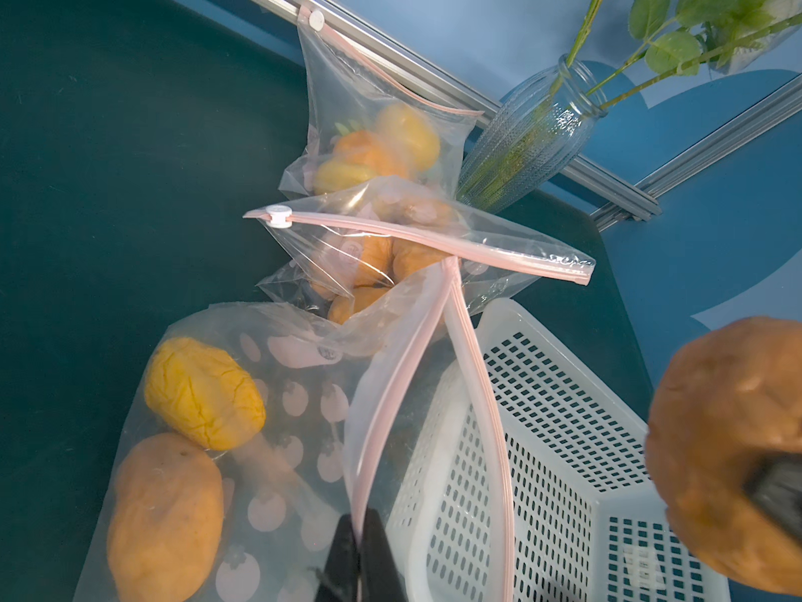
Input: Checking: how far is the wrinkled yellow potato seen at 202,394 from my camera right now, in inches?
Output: 7.8in
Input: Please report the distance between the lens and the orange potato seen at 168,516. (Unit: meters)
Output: 0.177m
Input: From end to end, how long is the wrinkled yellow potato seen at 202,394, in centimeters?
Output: 7.8cm
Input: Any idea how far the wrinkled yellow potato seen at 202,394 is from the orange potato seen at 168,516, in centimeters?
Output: 6.1cm
